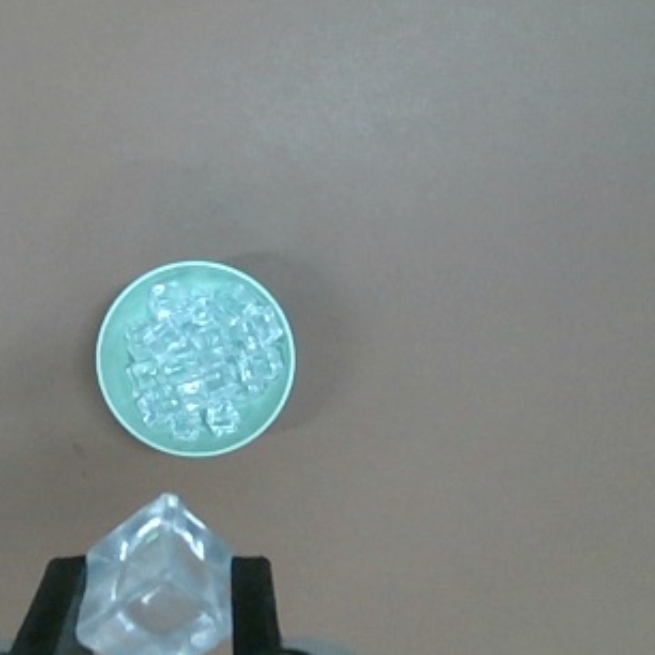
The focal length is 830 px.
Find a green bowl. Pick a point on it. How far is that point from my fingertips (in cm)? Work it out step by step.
Where the fingertips would meet: at (158, 602), depth ~ 16.4 cm
Green bowl: at (191, 354), depth ~ 58.0 cm
Forward = object depth - fingertip depth = 58.0 - 16.4 = 41.6 cm
Right of the fingertips ~ -0.4 cm
Down from the fingertips ~ -2.3 cm
Straight-line distance = sqrt(forward**2 + right**2 + down**2) = sqrt(41.6**2 + (-0.4)**2 + (-2.3)**2) = 41.7 cm
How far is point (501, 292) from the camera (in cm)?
60.2
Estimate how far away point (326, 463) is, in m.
0.620
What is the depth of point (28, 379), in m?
0.619
